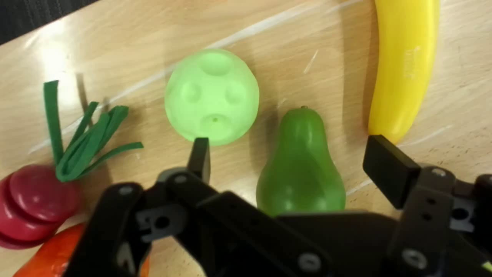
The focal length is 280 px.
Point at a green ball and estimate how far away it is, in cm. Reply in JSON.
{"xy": [212, 90], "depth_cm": 17.3}
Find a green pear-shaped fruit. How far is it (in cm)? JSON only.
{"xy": [300, 187], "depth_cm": 17.8}
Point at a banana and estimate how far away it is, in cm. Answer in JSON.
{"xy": [407, 16], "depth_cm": 17.8}
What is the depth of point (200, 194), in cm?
10.0
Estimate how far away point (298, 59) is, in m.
0.213
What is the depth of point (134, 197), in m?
0.098
